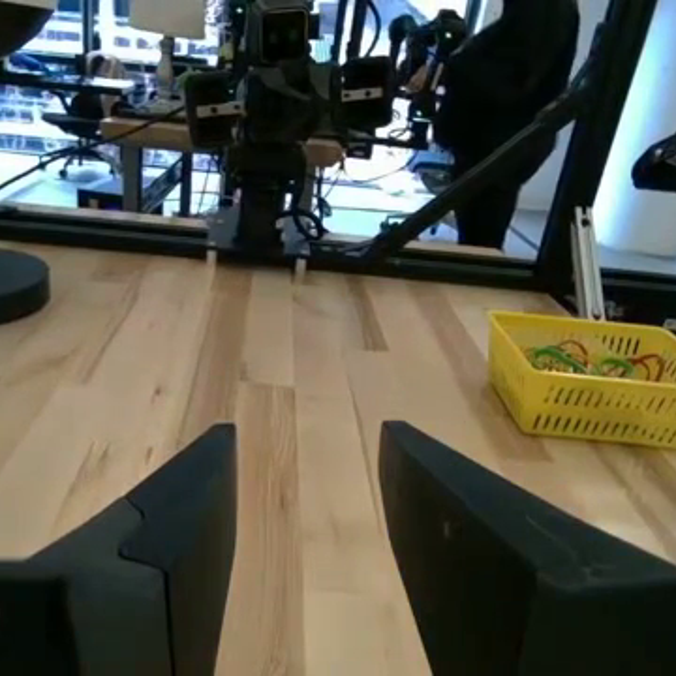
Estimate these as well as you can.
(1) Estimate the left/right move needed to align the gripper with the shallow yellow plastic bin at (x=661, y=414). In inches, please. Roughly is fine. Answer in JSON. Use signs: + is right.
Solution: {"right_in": 11}
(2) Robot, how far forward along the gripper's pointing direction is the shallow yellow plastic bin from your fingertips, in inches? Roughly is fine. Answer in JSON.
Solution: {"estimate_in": 11}
